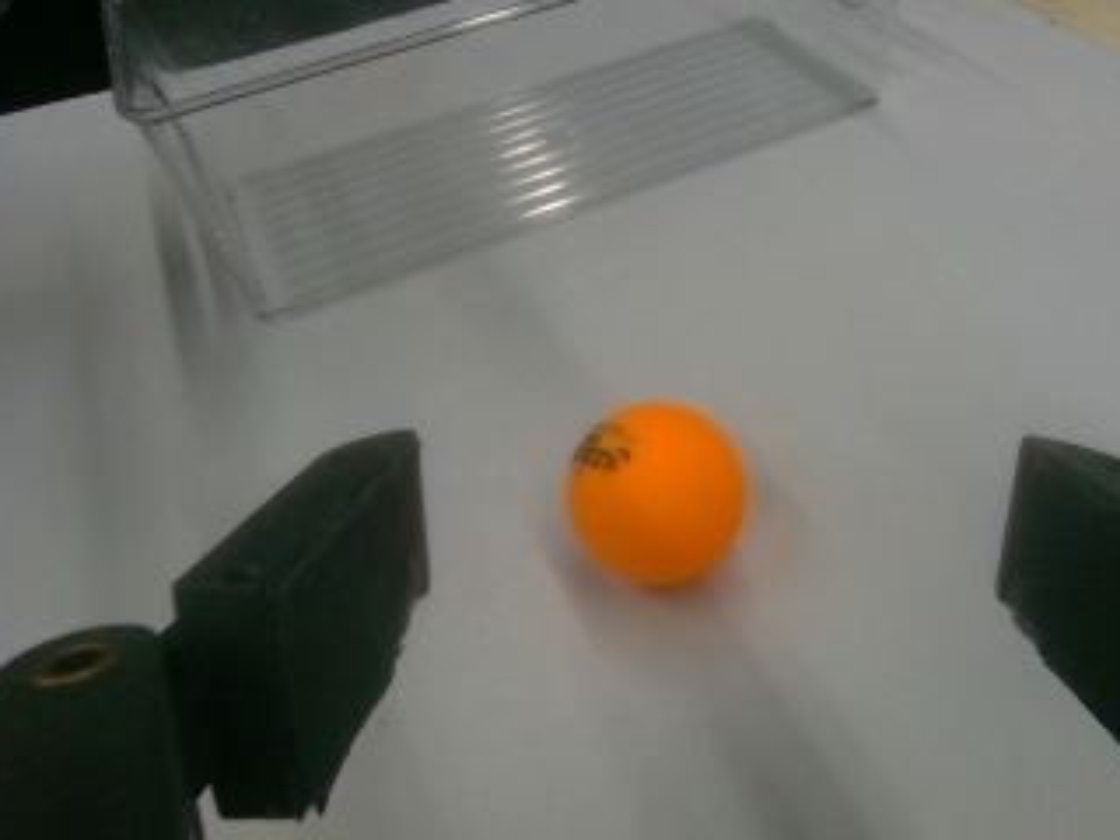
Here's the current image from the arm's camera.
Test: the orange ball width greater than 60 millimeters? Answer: no
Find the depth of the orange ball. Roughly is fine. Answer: 154 millimeters
